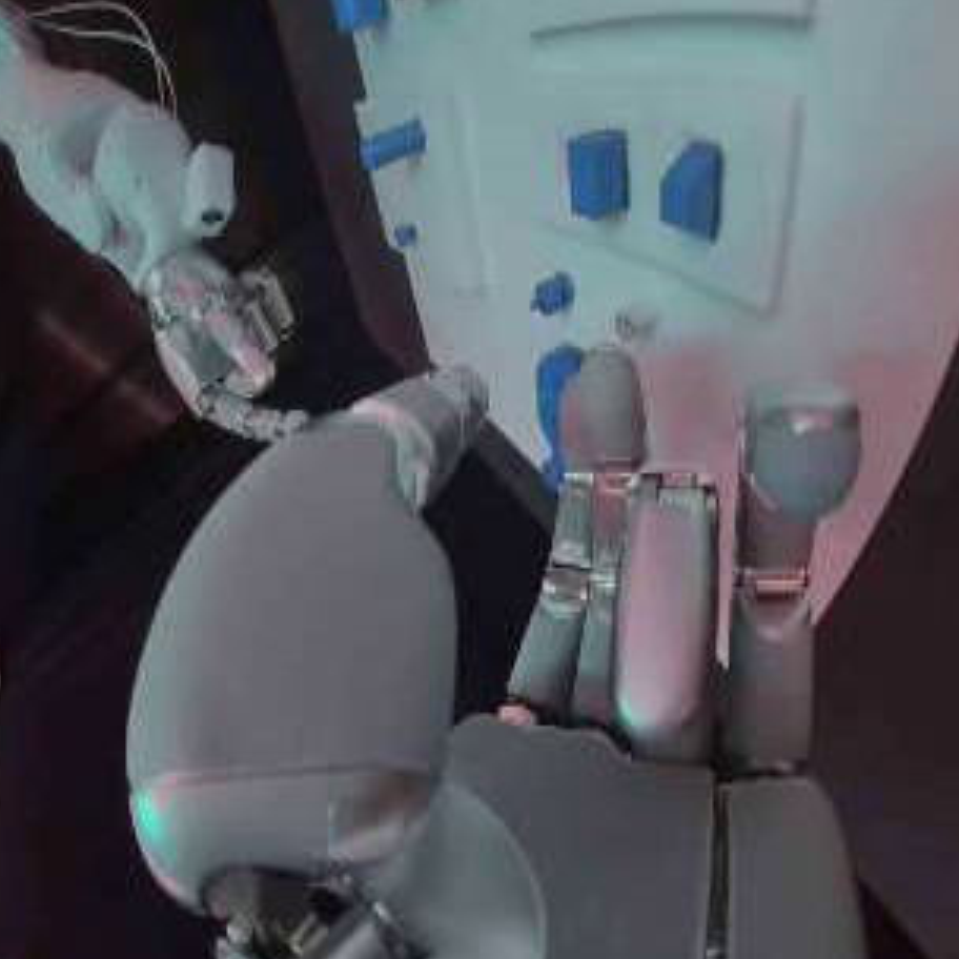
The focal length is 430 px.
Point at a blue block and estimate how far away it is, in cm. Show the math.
Pixel: (692, 187)
Edge pixels: (690, 146), (690, 231)
Apparent size = 231 - 146 = 85 px
Physical size ≈ 2.0 cm
Depth = focal length × physical size / apparent size = 430 × 2.0 / 85 = 10.1 cm
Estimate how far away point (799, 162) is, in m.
0.080
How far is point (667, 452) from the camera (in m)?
0.181
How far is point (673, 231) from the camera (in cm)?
12.0
